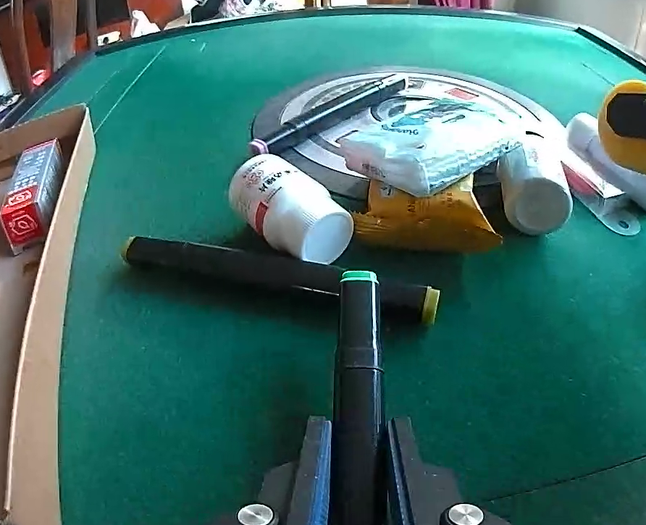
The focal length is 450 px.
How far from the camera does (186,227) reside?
22.3 centimetres

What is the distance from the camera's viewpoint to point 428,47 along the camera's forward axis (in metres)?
0.448

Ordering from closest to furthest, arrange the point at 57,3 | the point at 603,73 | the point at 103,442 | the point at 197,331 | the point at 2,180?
the point at 103,442 → the point at 197,331 → the point at 2,180 → the point at 603,73 → the point at 57,3

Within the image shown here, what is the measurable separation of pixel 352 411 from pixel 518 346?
81mm

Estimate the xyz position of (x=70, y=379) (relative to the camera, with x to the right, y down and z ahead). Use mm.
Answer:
(-105, 44, 158)

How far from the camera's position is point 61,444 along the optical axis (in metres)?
0.137

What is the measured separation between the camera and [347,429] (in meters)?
0.108

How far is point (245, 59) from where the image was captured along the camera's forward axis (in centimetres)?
44.1

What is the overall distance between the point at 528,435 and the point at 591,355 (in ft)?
0.158

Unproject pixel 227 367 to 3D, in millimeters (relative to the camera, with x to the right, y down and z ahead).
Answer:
(-36, 38, 158)

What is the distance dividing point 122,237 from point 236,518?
186 mm

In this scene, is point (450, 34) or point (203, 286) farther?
point (450, 34)

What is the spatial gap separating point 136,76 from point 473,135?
0.418m

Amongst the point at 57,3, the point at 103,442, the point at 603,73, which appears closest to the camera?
the point at 103,442

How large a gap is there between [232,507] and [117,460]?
0.046 metres

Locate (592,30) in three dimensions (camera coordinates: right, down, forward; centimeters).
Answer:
(45.2, -43.0, 60.4)

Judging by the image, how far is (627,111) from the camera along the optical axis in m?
0.133

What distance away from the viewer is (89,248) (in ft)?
0.720

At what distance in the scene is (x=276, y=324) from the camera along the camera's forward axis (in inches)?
6.77

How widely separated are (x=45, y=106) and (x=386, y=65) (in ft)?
1.273

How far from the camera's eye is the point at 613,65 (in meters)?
0.462

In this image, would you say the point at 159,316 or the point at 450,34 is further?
the point at 450,34

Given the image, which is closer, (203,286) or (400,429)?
(400,429)
